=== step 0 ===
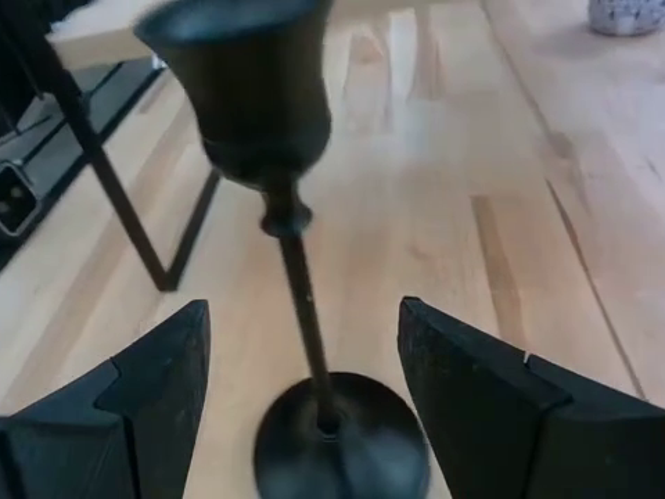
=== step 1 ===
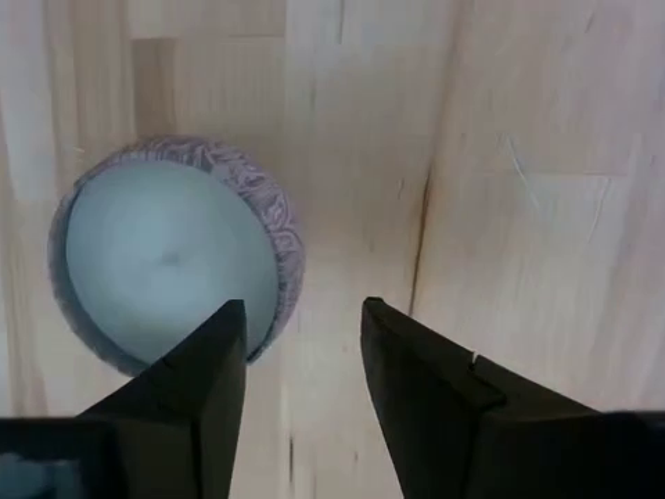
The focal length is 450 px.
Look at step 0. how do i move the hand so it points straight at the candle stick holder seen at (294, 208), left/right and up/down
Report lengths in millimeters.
left by 6 millimeters / up by 32 millimeters
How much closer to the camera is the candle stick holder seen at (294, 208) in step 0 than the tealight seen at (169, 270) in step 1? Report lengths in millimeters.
36 millimeters
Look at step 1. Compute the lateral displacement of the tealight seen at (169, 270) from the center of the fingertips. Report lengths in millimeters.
left by 39 millimeters
